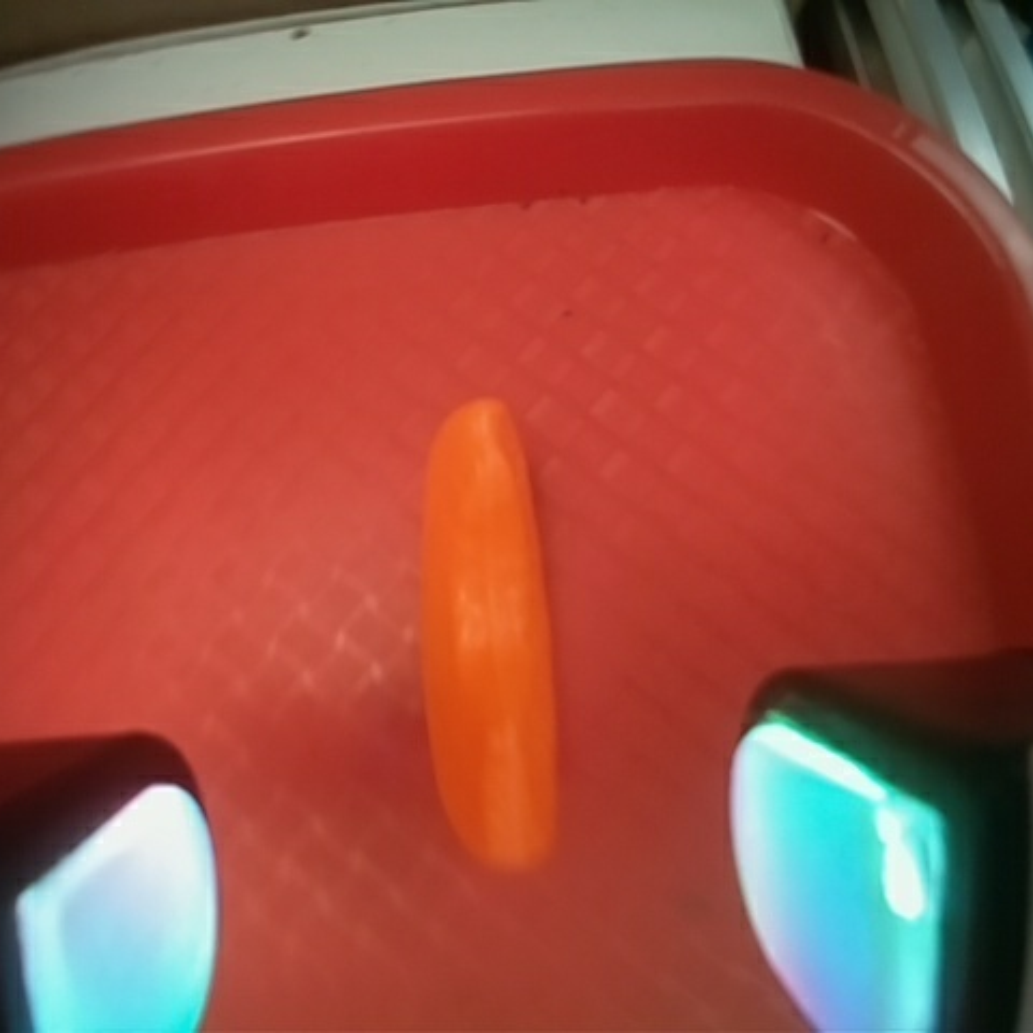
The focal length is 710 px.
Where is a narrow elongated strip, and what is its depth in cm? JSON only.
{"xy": [489, 631], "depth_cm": 10.3}
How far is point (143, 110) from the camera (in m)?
0.16
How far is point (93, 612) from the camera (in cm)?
12.8
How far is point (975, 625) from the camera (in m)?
0.12
